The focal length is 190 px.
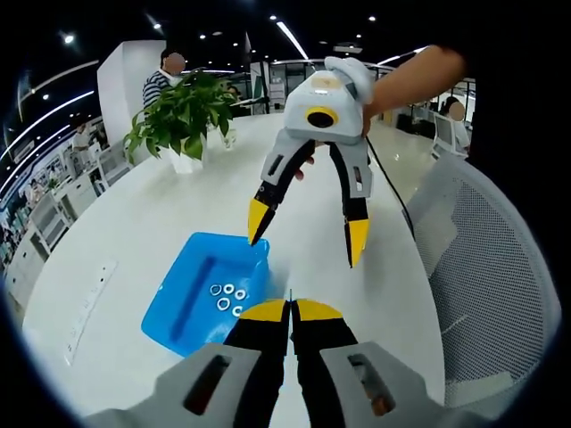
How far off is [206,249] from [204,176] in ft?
1.147

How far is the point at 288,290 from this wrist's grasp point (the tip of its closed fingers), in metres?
0.127

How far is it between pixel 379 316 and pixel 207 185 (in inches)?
19.52

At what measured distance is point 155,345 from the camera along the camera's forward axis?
0.512ft

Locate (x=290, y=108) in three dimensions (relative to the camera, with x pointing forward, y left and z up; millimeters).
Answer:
(142, -1, 90)

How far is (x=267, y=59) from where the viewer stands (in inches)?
172.78

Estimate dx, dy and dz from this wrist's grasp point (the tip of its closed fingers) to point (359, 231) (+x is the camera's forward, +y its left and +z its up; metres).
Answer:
(0.057, -0.064, 0.042)

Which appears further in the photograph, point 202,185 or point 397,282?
point 202,185

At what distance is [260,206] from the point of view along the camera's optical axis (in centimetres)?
19.4

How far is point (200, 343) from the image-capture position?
16.9 cm

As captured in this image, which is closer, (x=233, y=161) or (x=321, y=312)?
(x=321, y=312)

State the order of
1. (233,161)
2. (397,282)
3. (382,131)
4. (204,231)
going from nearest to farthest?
(397,282) → (204,231) → (233,161) → (382,131)

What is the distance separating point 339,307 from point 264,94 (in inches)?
76.09

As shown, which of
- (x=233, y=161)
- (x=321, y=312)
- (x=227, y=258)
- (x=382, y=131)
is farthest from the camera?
(x=382, y=131)

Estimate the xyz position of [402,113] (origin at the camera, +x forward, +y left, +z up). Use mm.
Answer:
(3867, -3061, 2727)

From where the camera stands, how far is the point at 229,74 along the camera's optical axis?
176.04 inches

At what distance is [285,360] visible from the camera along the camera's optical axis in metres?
0.160

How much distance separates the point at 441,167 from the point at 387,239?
0.177 meters

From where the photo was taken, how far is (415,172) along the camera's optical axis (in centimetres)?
215.6

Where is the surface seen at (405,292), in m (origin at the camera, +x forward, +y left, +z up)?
(0.208, -0.161, -0.108)

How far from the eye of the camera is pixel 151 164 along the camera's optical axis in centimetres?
75.0

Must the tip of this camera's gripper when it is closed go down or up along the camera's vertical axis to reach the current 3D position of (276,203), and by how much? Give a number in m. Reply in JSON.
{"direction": "up", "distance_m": 0.070}

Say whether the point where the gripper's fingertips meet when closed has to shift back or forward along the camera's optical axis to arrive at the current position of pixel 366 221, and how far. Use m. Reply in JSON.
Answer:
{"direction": "forward", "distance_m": 0.058}

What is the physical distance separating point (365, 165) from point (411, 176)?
247.2 cm

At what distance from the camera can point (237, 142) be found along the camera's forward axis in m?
0.801

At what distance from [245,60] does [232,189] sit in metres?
1.629

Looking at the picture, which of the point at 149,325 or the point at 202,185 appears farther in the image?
the point at 202,185
